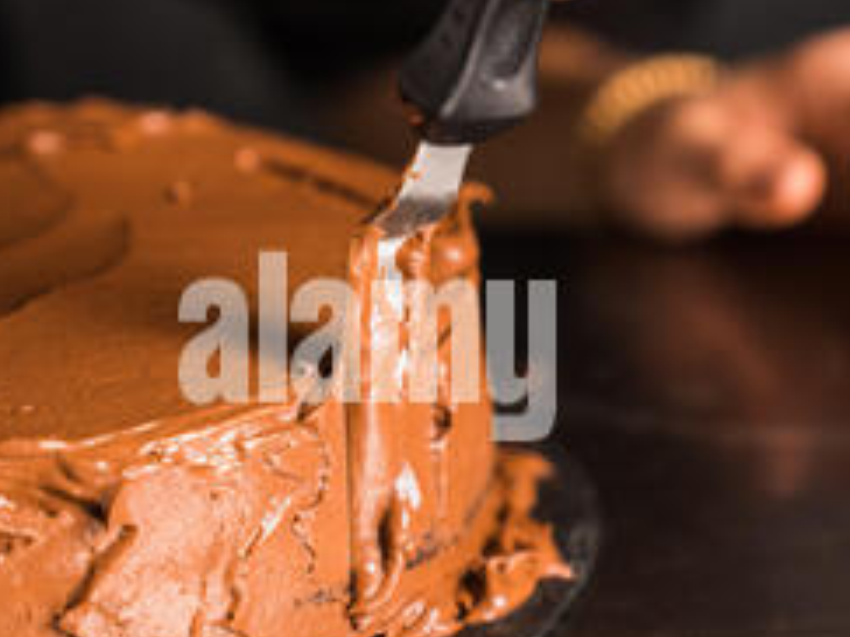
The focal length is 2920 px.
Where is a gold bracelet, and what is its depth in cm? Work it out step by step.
Location: (645, 92)
Edges: (582, 124), (715, 61)
Size in pixels = sqrt((715 - 582)^2 + (124 - 61)^2) = 147 px
Actual size: about 4.1 cm
Depth = focal length * actual size / size in pixels = 2920 * 4.1 / 147 = 81.4 cm
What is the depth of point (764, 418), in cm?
64.2
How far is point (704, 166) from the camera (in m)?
0.75
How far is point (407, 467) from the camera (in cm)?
51.3
